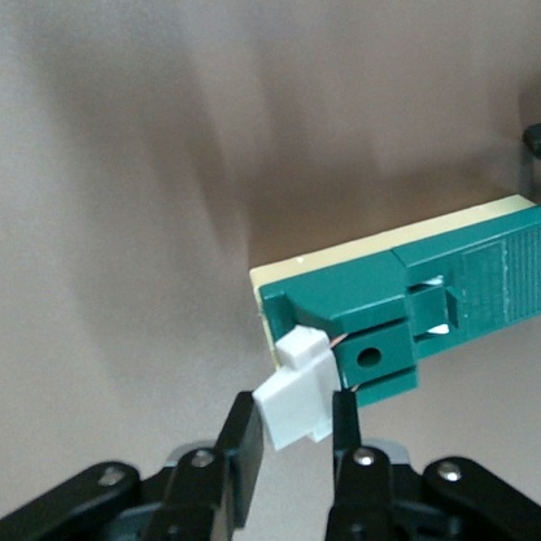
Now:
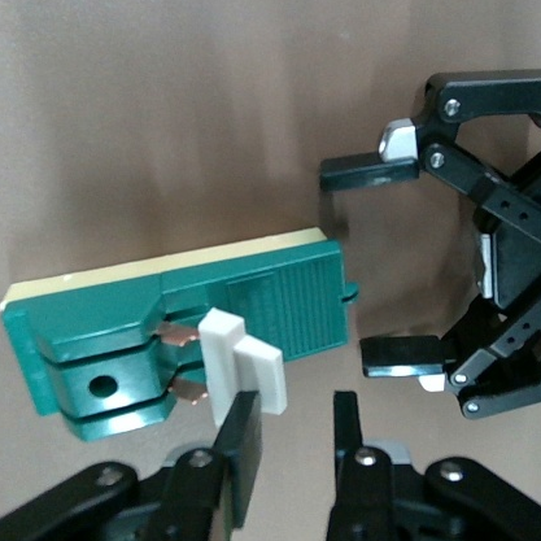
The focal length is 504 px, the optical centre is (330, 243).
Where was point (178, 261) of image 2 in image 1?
[399, 236]
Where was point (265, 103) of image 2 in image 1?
[476, 74]
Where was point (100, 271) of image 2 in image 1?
[328, 251]
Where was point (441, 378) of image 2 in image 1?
out of view
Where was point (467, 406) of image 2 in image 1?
out of view
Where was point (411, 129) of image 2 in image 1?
out of view
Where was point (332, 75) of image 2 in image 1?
[539, 40]
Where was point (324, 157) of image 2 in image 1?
[530, 123]
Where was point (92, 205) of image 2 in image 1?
[320, 189]
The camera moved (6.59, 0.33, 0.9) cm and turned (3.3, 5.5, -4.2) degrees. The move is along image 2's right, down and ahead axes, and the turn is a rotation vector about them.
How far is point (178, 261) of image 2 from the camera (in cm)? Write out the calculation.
Match in image 1: (399, 236)
Lens distortion: small
With the camera's turn undone = (399, 236) rotated by (-3.3, -5.5, 4.2) degrees = (350, 268)
Shift in x = 350 - 178 = 172 px
Pixels from centre = 350 - 330 = 20 px
Depth = (focal length · move right - pixels from centre · move ahead) / shift = (504 · 6.59 - 20 · 0.9) / 172 = (3321.36 - 18) / 172 = 3303.36 / 172 = 19.2 cm
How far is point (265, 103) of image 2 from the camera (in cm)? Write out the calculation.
Match in image 1: (476, 74)
Lens distortion: small
With the camera's turn undone = (476, 74) rotated by (-3.3, -5.5, 4.2) degrees = (433, 118)
Shift in x = 433 - 265 = 168 px
Pixels from centre = 433 - 330 = 103 px
Depth = (focal length · move right - pixels from centre · move ahead) / shift = (504 · 6.59 - 103 · 0.9) / 168 = (3321.36 - 92.7) / 168 = 3228.66 / 168 = 19.2 cm
